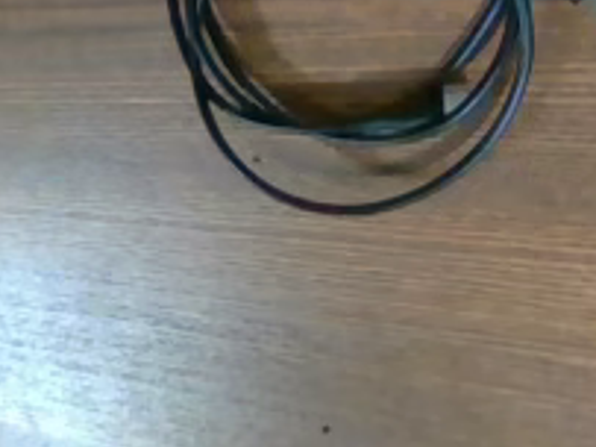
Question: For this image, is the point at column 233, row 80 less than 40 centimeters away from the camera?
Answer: Yep

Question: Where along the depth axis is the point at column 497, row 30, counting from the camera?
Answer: About 26.5 centimeters

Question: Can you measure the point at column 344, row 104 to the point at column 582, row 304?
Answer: About 8.8 centimeters

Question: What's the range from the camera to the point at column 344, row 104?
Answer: About 29.1 centimeters

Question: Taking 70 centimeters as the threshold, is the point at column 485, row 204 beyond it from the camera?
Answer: Nope

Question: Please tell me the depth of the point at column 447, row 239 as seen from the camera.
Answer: About 29.2 centimeters

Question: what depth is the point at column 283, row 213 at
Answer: About 31.3 centimeters

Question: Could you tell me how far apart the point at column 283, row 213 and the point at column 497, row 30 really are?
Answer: About 8.9 centimeters

